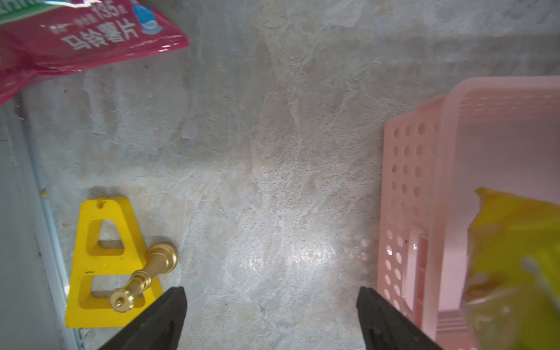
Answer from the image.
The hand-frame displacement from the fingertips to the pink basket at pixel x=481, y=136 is twenty-two centimetres right, four centimetres up and fourteen centimetres forward.
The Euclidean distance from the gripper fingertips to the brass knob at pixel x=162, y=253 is fifteen centimetres.
